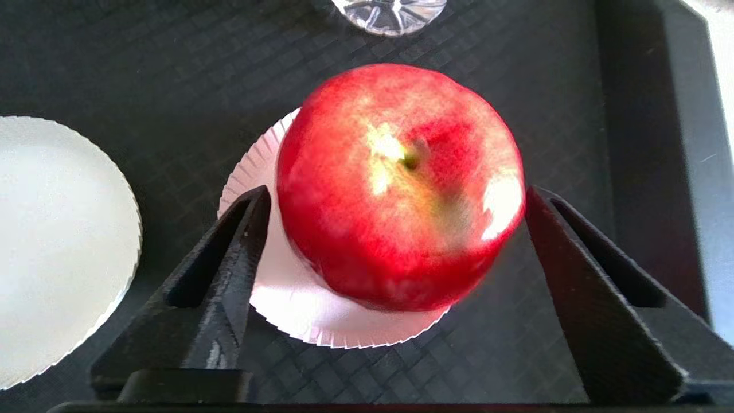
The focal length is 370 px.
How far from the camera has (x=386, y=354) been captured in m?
0.154

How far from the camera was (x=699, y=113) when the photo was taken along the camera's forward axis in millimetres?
167

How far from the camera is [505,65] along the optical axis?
7.77 inches

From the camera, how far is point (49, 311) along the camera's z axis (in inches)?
5.61

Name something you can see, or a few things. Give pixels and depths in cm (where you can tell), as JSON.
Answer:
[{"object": "red apple", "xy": [400, 186]}, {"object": "small paper plate", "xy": [298, 303], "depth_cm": 14.7}]

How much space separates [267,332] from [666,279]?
0.173 metres

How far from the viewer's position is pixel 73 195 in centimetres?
15.5

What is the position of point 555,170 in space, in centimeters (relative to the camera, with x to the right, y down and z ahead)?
(9.4, -1.9, 18.4)

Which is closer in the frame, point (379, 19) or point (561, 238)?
point (561, 238)

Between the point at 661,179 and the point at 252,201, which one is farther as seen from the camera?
the point at 661,179

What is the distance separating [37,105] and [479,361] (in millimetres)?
231

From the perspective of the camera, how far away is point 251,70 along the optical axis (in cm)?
18.2

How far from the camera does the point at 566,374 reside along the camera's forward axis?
0.160 meters

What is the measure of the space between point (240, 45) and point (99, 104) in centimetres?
7.2

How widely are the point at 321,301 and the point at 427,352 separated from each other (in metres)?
0.050

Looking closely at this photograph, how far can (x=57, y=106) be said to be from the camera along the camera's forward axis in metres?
0.169

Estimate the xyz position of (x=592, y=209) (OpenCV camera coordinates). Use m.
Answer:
(0.111, 0.001, 0.181)
